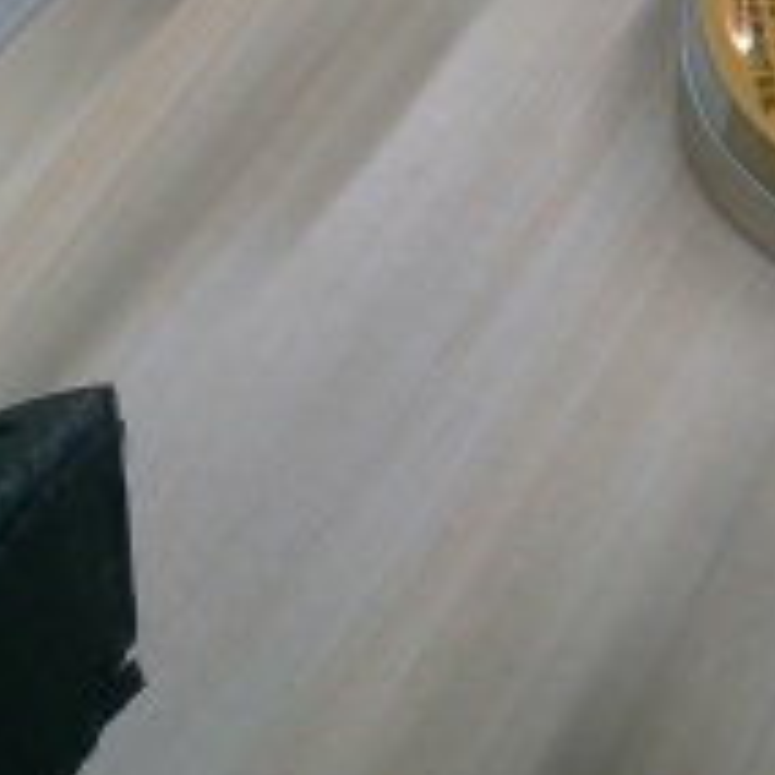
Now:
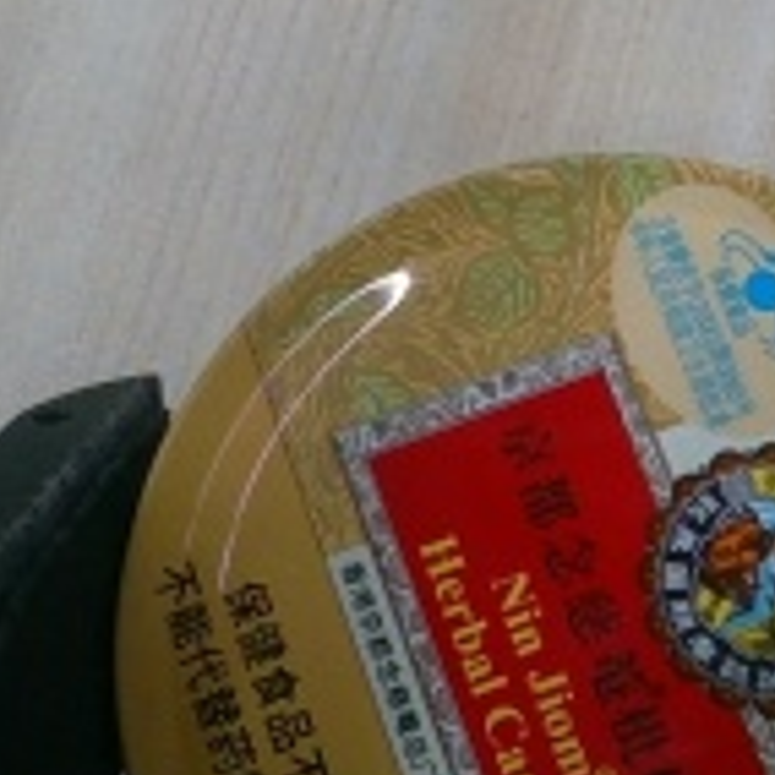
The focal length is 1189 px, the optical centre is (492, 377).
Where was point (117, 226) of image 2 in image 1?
out of view
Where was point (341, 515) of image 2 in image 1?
out of view
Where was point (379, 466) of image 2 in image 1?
out of view
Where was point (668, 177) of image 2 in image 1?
out of view
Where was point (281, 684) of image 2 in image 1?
out of view
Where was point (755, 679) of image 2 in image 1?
out of view
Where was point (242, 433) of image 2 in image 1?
out of view
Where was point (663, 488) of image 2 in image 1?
out of view
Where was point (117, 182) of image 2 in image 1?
out of view
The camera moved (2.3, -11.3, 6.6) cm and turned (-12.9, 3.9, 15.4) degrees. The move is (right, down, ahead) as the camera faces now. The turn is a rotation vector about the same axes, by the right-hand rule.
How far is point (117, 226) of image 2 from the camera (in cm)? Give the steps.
In image 1: out of view, so can't triangulate
Depth by eye: about 11.3 cm
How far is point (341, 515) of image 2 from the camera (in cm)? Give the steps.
In image 1: out of view, so can't triangulate
Depth by eye: about 7.2 cm
